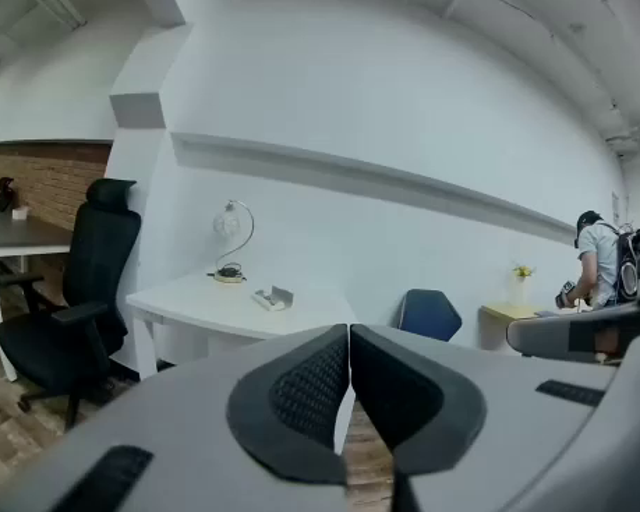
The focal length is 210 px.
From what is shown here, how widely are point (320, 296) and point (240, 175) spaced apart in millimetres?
785

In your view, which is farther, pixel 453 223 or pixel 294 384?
pixel 453 223

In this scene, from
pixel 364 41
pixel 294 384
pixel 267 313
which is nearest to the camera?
pixel 294 384

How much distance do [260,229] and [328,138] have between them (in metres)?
0.603

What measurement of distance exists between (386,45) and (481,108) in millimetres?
783

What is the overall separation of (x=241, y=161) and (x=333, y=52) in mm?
852

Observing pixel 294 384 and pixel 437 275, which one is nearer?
pixel 294 384

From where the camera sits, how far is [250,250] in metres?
1.149

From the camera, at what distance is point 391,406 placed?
0.078 m

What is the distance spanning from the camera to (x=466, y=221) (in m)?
1.174

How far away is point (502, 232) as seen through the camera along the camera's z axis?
1.196m

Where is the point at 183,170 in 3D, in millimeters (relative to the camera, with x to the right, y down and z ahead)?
(-821, -470, 1089)

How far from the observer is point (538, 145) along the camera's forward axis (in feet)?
3.254

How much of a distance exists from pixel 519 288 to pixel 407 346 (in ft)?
6.367

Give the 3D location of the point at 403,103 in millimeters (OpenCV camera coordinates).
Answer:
(460, -861, 939)

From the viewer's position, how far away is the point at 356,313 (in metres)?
1.204

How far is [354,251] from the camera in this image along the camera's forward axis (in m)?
1.169

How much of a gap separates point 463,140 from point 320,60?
3.271 ft

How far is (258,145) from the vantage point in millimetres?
1005

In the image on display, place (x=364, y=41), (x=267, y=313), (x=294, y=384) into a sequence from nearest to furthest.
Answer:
(x=294, y=384) → (x=267, y=313) → (x=364, y=41)

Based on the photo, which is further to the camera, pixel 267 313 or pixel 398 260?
pixel 398 260

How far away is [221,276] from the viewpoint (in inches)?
39.45

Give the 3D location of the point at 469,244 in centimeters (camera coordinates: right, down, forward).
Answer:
(98.8, -4.8, 119.3)
